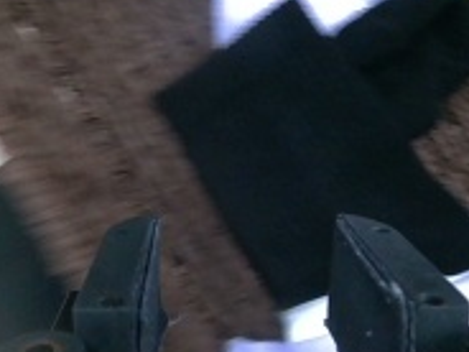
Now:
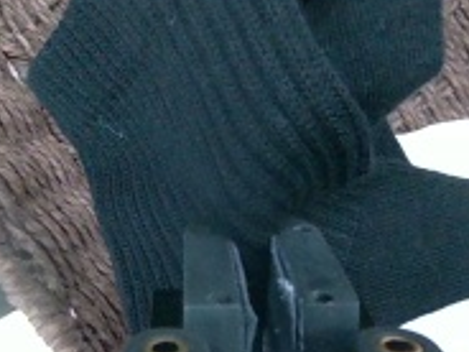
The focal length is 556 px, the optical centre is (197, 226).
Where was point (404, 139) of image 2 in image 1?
out of view
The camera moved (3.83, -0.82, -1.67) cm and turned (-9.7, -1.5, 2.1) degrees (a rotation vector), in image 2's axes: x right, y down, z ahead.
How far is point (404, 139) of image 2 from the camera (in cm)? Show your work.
Match in image 1: out of view, so can't triangulate
Depth by eye ~ 23.9 cm
